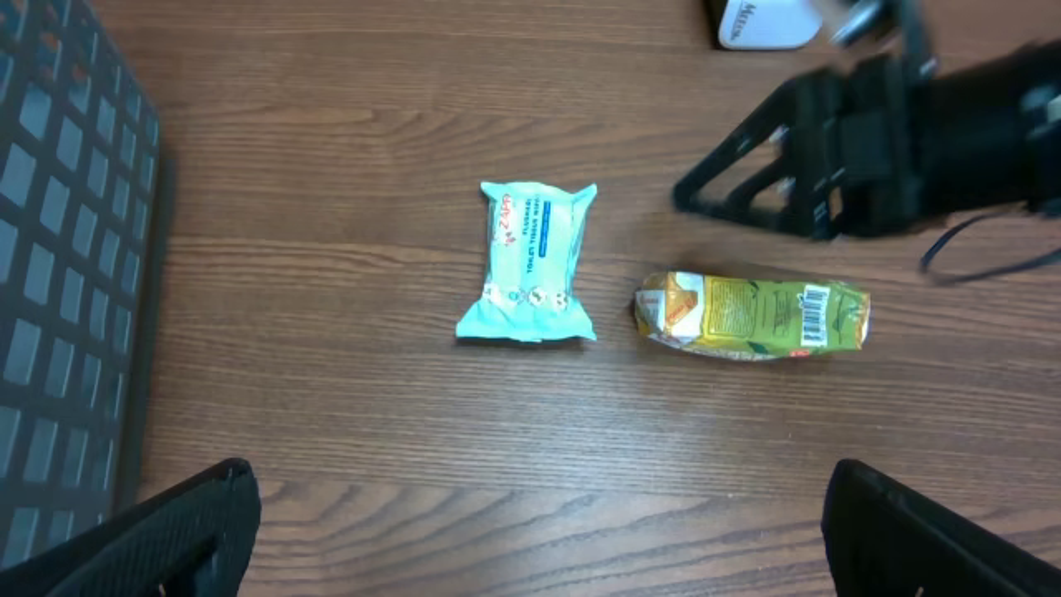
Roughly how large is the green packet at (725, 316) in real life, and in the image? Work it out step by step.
Physical size: about 13.5 cm
Edge pixels: (636, 311), (867, 326)
Size in the image = sqrt((867 - 636)^2 + (326 - 311)^2) = 231 px
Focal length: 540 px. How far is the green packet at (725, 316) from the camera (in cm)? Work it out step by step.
Depth = focal length * physical size / size in the image = 540 * 13.5 / 231 = 31.6 cm
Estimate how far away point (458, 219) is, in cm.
39.5
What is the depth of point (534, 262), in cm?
35.0
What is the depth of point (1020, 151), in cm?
19.3
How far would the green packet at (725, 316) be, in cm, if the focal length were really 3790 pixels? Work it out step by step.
Depth = focal length * physical size / size in the image = 3790 * 13.5 / 231 = 221.5 cm
